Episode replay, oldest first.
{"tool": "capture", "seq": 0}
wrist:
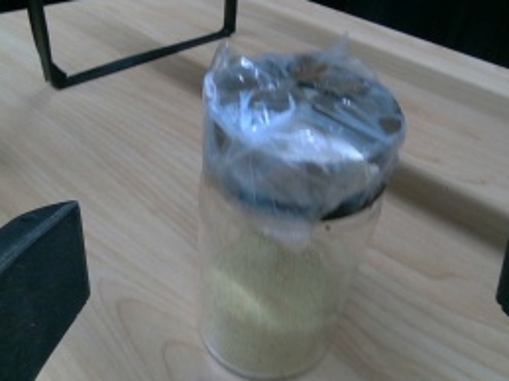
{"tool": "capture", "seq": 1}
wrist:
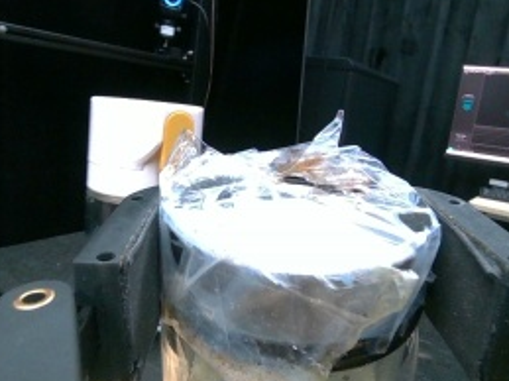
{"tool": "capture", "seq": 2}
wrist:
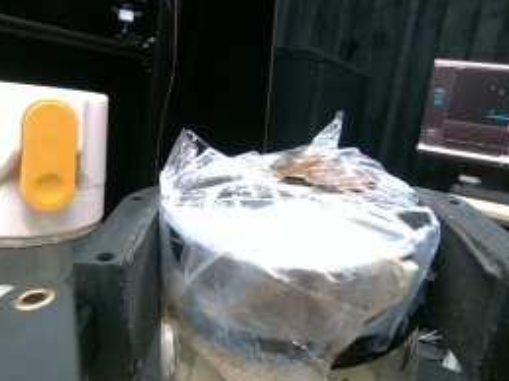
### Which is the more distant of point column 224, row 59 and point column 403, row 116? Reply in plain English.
Point column 403, row 116, I'd say.

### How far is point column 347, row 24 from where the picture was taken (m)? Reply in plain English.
It's 2.054m away.

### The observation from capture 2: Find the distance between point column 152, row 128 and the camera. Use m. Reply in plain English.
It's 1.447m away.

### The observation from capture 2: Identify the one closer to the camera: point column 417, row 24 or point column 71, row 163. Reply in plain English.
The nearer one is point column 71, row 163.

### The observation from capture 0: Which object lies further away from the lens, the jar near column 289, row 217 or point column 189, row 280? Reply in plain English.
Point column 189, row 280, I'd say.

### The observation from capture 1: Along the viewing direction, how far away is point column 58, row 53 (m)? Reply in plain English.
Roughly 1.120m from the viewpoint.

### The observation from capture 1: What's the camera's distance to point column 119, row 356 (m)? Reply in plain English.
0.069m from the camera.

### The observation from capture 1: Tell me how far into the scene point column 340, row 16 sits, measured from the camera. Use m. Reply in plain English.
Close to 2.200m.

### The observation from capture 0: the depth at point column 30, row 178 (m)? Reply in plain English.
Maybe 0.240m.

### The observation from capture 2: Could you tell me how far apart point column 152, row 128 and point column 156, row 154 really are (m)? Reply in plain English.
Estimated: 0.093m.

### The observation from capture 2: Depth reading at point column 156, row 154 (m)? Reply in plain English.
Estimated at 1.487m.

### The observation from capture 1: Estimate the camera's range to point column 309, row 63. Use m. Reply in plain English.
About 1.578m.

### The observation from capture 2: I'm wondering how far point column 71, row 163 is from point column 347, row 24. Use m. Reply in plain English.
It comes to 2.141m.

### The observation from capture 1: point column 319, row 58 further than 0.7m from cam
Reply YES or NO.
YES

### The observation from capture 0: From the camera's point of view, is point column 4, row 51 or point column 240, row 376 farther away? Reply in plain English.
Looks like point column 4, row 51.

